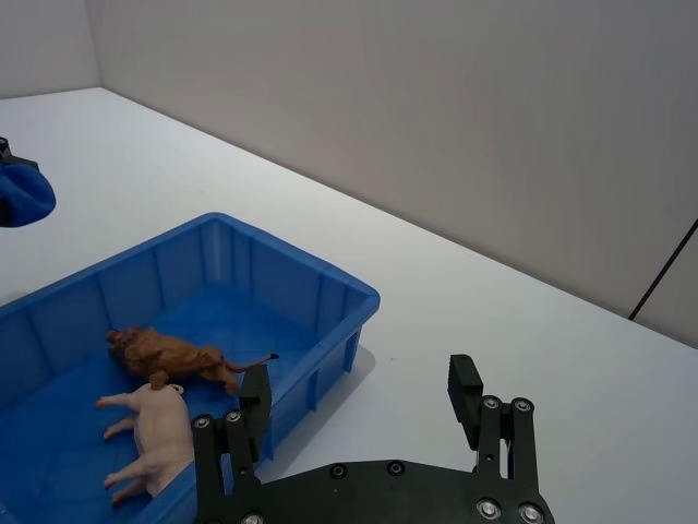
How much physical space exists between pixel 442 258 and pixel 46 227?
1.429ft

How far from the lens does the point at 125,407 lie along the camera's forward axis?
0.959ft

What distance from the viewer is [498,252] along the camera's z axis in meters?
0.515

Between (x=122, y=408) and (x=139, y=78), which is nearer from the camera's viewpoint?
(x=122, y=408)

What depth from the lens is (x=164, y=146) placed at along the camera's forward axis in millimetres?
650

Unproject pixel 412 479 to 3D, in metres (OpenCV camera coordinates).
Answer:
(0.018, 0.058, 0.113)

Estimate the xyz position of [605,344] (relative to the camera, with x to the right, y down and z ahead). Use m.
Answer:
(0.251, 0.079, 0.413)

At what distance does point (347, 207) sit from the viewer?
57.3cm

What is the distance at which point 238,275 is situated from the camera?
0.395 m

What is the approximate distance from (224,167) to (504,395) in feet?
1.566

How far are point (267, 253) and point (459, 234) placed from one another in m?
0.271

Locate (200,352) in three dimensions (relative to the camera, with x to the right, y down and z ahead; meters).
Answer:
(-0.105, 0.064, 0.306)

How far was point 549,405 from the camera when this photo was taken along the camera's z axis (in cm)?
34.4

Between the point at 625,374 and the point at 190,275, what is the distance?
1.313ft

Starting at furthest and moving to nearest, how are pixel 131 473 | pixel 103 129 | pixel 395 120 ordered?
pixel 103 129 > pixel 395 120 > pixel 131 473

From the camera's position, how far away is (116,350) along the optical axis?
291mm

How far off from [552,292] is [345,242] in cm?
23.8

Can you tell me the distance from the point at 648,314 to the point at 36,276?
23.86 inches

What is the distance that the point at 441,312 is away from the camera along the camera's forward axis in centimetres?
42.2

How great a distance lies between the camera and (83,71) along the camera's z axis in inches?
30.99

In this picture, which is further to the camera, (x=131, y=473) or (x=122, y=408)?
(x=122, y=408)

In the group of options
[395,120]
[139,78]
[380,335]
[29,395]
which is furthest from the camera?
[139,78]

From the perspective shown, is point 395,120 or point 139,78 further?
point 139,78
